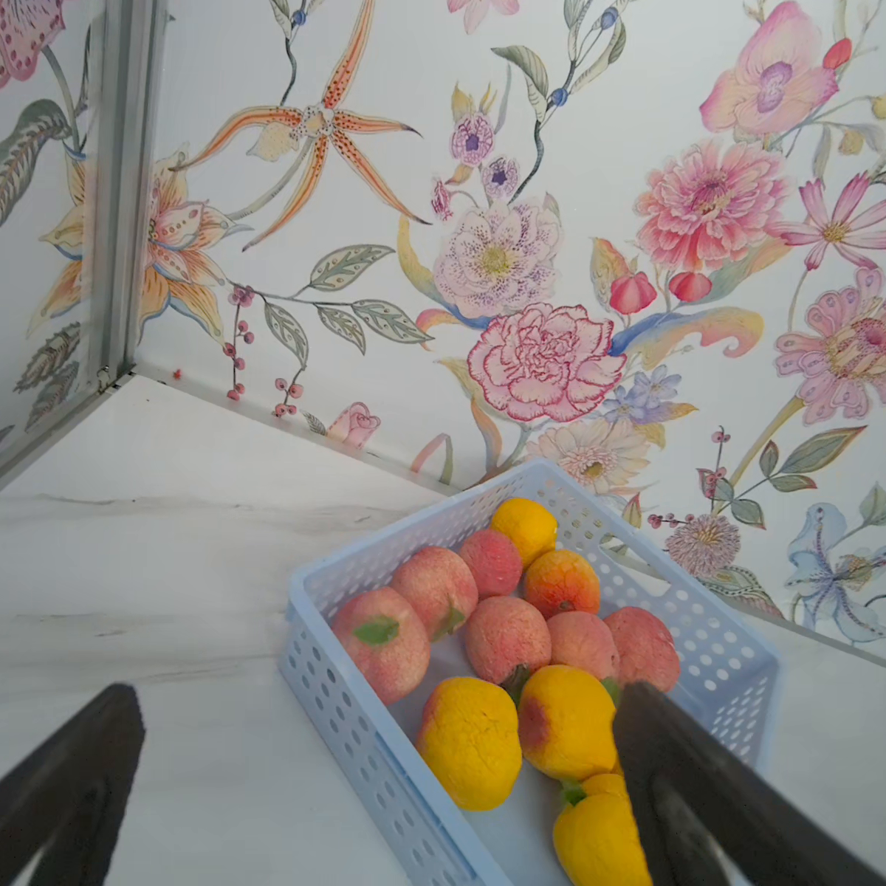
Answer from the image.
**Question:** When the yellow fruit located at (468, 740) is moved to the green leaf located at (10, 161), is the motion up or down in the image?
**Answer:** up

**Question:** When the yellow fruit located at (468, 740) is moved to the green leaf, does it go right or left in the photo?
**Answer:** left

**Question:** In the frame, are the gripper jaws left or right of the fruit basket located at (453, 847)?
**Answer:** left

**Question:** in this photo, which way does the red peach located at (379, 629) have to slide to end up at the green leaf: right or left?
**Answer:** left

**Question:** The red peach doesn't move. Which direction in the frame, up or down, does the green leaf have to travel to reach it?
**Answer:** down

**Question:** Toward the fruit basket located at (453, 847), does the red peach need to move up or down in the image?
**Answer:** down

